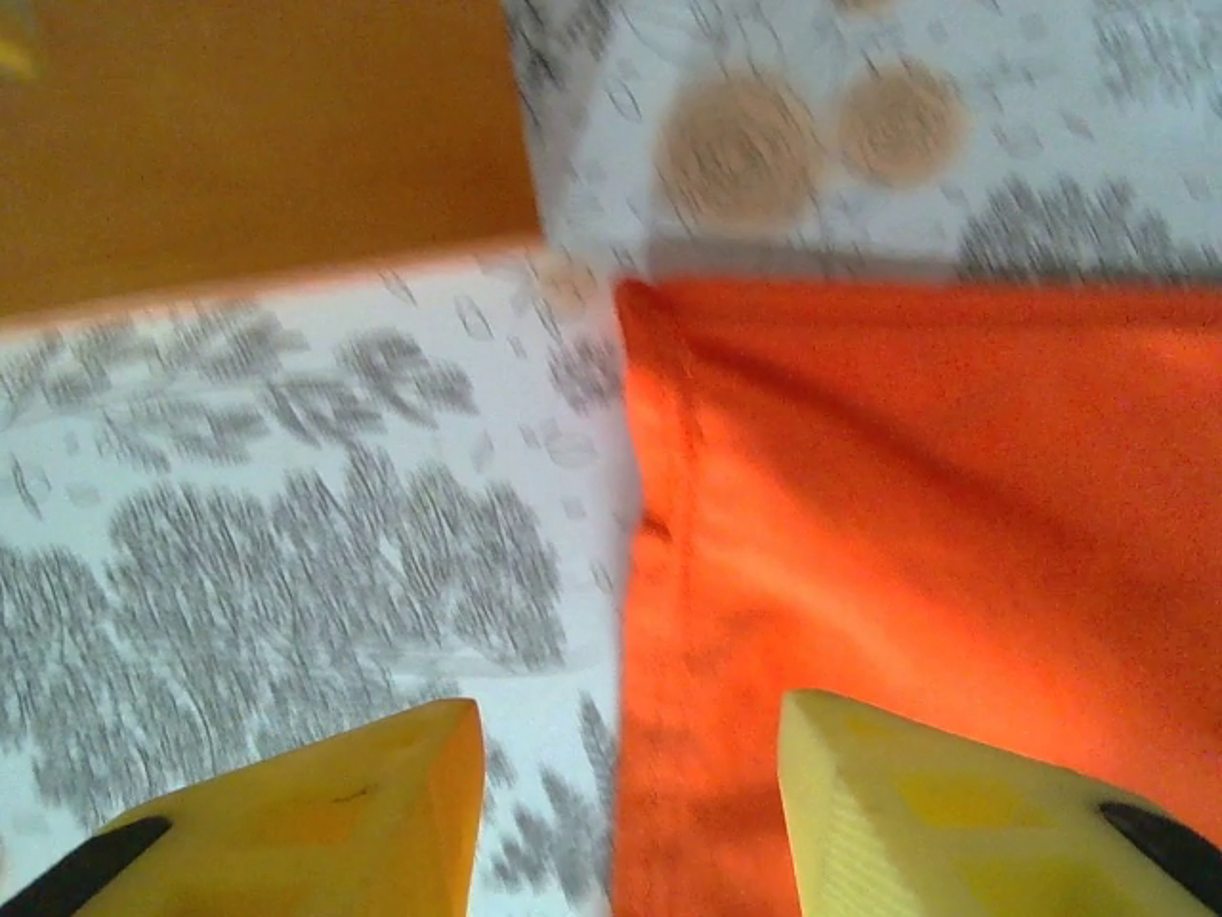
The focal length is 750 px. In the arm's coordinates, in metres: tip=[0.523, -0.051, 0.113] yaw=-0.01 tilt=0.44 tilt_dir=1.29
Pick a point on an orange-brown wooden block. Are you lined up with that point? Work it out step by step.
Orange-brown wooden block: at (247, 134)
Where the gripper would land: (584, 588)
Gap right in the picture ≈ -0.069 m
Gap up in the picture ≈ 0.102 m
Picture right, in the arm's axes = (cos(yaw), sin(yaw)) = (cos(-0.01), sin(-0.01)) = (1.000, -0.010)
Picture up, in the arm's axes = (-sin(yaw), cos(yaw)) = (0.010, 1.000)
Move = gap right * picture right + gap up * picture up = -0.069 * (1.000, -0.010) + 0.102 * (0.010, 1.000) = (-0.068, 0.103) m
New position = tip + move = (0.523, -0.051) + (-0.068, 0.103) = (0.455, 0.052) m
Distance to move = sqrt((-0.068)^2 + 0.103^2) = 0.123 m
Lined up (within 0.02 m)? 0.123 >= 0.02, so no
